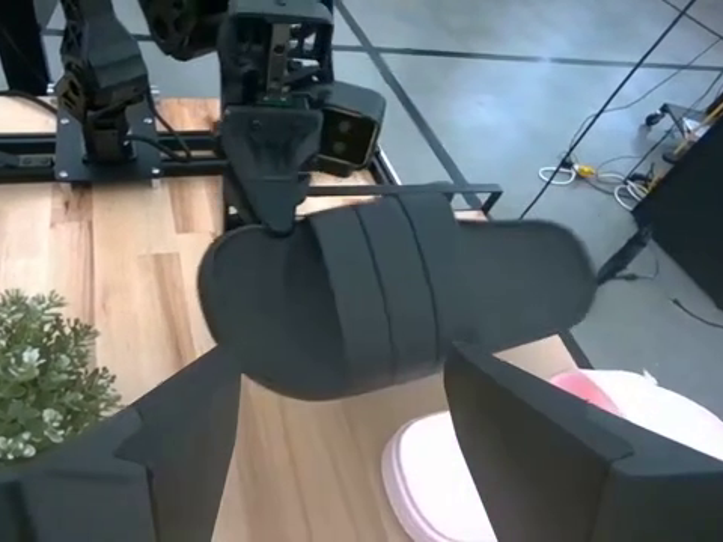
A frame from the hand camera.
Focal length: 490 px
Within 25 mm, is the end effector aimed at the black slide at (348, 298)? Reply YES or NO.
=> NO
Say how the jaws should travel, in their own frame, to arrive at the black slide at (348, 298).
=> right by 13 mm; down by 44 mm; forward by 135 mm
